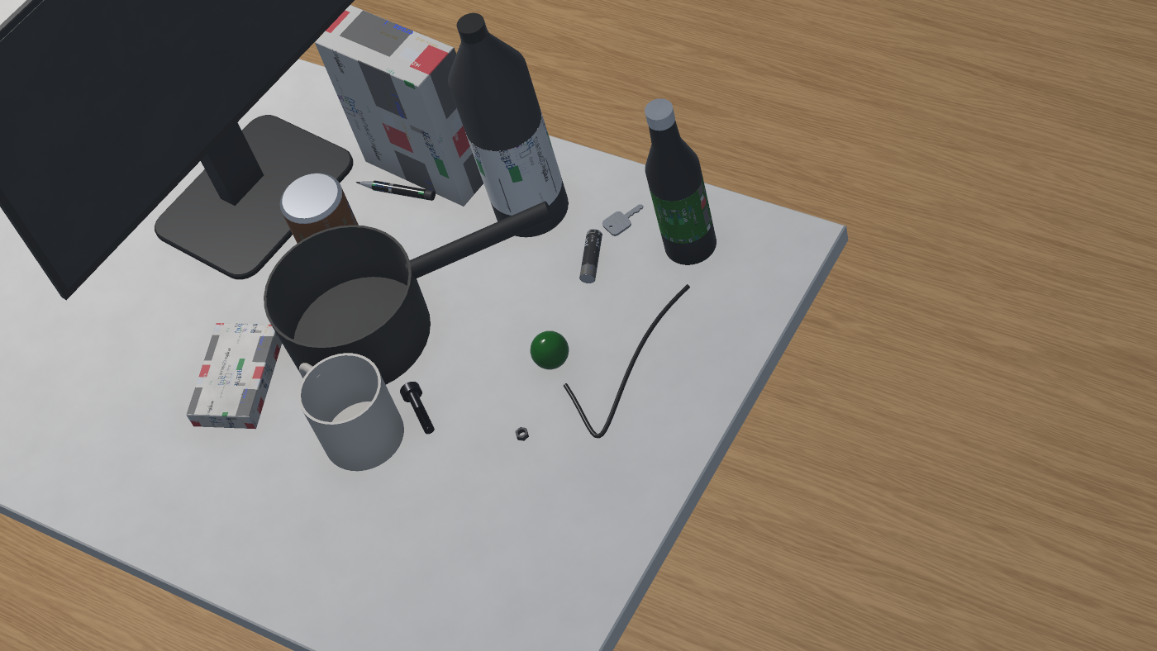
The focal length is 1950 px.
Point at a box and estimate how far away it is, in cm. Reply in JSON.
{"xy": [400, 102], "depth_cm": 221.1}
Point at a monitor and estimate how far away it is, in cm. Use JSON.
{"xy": [148, 122], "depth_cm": 218.8}
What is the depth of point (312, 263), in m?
2.242
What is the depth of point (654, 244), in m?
2.235
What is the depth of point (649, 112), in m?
2.041
